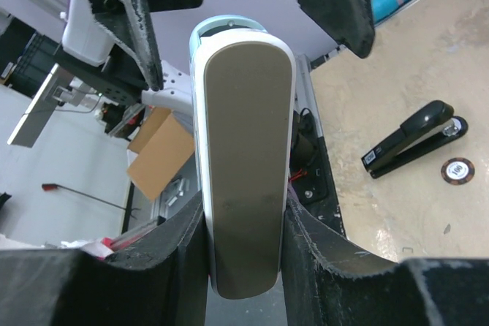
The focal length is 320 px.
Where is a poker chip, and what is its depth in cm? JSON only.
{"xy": [458, 168], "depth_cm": 43.3}
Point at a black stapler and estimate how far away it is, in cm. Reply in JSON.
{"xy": [433, 128], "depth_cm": 43.6}
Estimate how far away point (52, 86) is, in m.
1.090
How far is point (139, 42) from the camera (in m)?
0.118
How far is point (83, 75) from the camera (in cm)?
44.2
